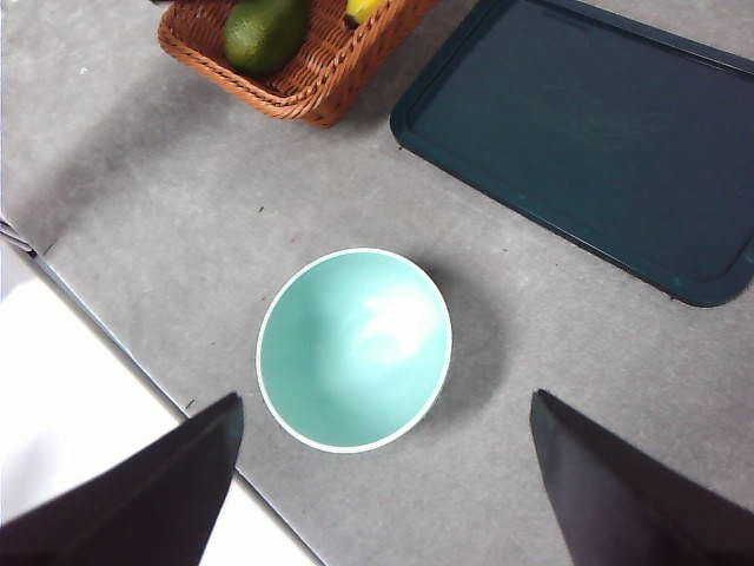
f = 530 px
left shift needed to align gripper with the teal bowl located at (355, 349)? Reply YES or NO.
YES

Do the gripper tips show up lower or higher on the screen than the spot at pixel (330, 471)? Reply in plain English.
The gripper tips are higher in the photo.

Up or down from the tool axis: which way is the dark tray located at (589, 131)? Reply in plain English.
In the gripper frame, the vertical direction toward the dark tray located at (589, 131) is up.

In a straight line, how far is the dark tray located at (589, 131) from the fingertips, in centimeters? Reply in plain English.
The distance from the fingertips to the dark tray located at (589, 131) is 31.2 cm.

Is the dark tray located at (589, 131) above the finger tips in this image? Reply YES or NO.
YES.

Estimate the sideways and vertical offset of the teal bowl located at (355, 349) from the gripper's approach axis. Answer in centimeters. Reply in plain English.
The sideways and vertical offset from the gripper's axis to the teal bowl located at (355, 349) is 2.2 cm left and 10.2 cm down.

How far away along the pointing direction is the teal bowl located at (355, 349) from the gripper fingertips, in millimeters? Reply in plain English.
Along where the gripper points, the separation between its tips and the teal bowl located at (355, 349) is 217 mm.

